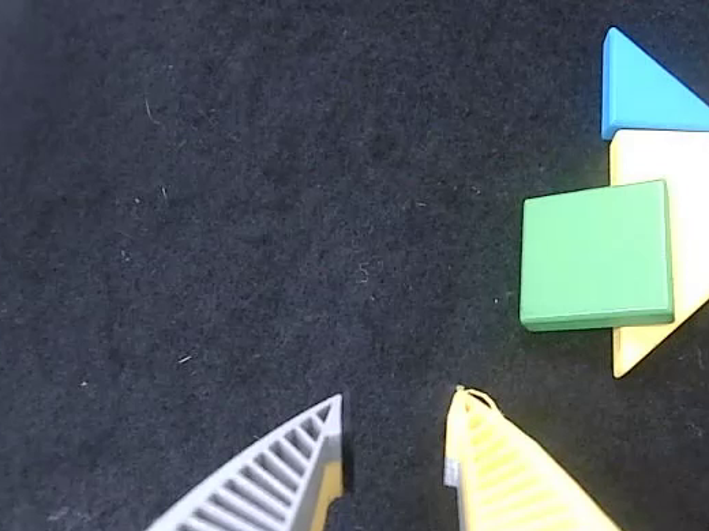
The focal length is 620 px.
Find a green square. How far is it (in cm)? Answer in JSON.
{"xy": [595, 245], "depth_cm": 15.0}
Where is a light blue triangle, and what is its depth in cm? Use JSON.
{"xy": [644, 98], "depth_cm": 16.9}
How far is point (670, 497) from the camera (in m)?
0.145
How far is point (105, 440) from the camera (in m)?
0.158
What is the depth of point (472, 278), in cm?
16.4
